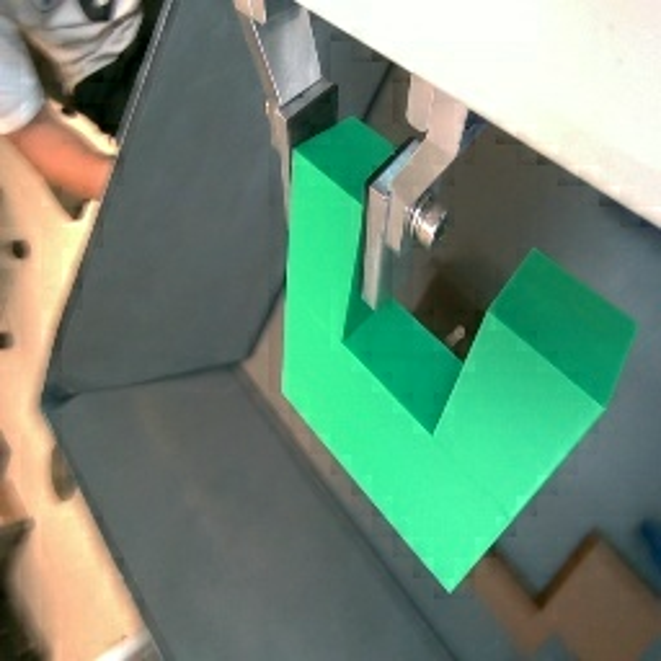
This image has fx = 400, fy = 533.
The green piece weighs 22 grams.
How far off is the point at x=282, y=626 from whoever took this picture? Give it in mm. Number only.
405
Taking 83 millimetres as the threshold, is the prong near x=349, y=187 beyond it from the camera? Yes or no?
Yes
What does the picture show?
A gripper's metal fingers are at one arm of a green, angular, roughly U-shaped piece above a grey bin, with a brown piece below and part of a person at the upper left.
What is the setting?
It is a grey bin with flat, sloping sides, with a pale floor visible outside it.
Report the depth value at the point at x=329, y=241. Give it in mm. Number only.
132
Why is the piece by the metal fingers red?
It isn't red; the piece by the metal fingers is green.
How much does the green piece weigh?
The green piece weighs 22 grams.
